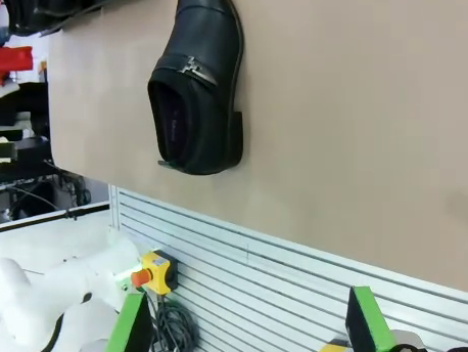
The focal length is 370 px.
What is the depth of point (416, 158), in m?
0.33
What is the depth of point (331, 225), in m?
0.41
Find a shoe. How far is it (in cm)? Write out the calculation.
Location: (192, 85)
Edges: (153, 71), (237, 72)
Apparent size = √((237 - 153)² + (72 - 71)²) = 84 px
Actual size ≈ 9.9 cm
Distance = focal length × actual size / apparent size = 370 × 9.9 / 84 = 43.6 cm
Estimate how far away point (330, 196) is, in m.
0.40
